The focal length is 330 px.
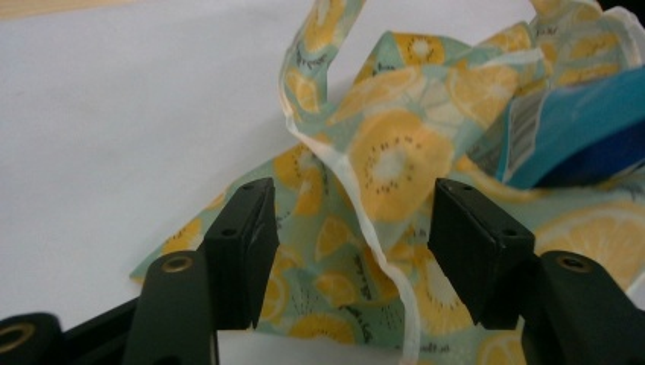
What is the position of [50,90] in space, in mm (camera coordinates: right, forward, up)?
(-188, 227, 64)

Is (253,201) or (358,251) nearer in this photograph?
(253,201)

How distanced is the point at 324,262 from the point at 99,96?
20.0 centimetres

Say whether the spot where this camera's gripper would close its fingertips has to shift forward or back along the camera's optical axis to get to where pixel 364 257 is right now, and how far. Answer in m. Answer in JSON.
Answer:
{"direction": "forward", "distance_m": 0.068}

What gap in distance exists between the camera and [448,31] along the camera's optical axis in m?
0.37

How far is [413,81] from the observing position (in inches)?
5.56

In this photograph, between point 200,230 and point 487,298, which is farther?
point 200,230

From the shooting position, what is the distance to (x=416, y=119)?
0.453 ft

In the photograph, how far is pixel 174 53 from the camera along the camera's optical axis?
0.26m

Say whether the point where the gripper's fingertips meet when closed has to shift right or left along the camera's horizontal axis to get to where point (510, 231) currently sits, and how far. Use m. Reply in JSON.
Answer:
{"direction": "right", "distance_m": 0.032}

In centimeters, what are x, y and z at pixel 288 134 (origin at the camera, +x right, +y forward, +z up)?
(-2.8, 27.1, 4.0)

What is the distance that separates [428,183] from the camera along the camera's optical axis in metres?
0.12

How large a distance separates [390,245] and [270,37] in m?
0.24

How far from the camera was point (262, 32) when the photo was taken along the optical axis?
29.4 centimetres

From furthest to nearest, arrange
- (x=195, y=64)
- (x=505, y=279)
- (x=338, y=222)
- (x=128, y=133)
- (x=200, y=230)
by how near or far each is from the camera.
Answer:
1. (x=195, y=64)
2. (x=128, y=133)
3. (x=200, y=230)
4. (x=338, y=222)
5. (x=505, y=279)

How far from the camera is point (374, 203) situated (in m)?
0.12

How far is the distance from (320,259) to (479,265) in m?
0.12

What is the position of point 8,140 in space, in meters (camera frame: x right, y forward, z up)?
(-0.202, 0.210, 0.027)

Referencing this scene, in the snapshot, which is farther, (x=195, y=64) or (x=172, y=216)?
(x=195, y=64)

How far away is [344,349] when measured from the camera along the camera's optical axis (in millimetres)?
232

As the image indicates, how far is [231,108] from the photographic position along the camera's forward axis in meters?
0.26

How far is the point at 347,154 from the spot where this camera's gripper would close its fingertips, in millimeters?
22

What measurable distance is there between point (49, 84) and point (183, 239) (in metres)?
0.15

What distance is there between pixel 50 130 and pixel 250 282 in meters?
0.23

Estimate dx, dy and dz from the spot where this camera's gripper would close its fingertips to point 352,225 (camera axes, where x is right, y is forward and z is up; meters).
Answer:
(0.006, 0.065, -0.016)

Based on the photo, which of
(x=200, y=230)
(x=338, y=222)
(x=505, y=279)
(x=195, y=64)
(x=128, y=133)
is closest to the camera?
(x=505, y=279)
